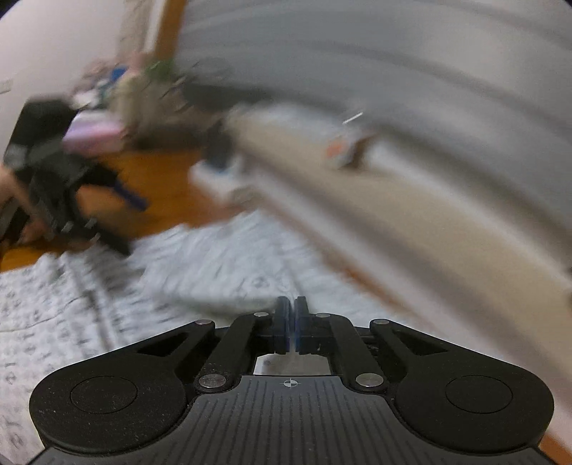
depth from camera for pixel <299, 287> Answer: 25.6 centimeters
Please give distance of pixel <333, 331> from pixel <180, 108>. Answer: 64.9 centimeters
What is the range offset of pixel <180, 108> behind pixel <400, 346>? Answer: 47.8 centimeters
camera-to-pixel <196, 173> minus camera-to-pixel <409, 204>? Answer: 18.3 centimeters
farther from camera: pixel <169, 34> or pixel <333, 331>? Answer: Pixel <169, 34>
dist pixel <196, 173> to pixel <299, 287>? Answer: 30.4 centimeters
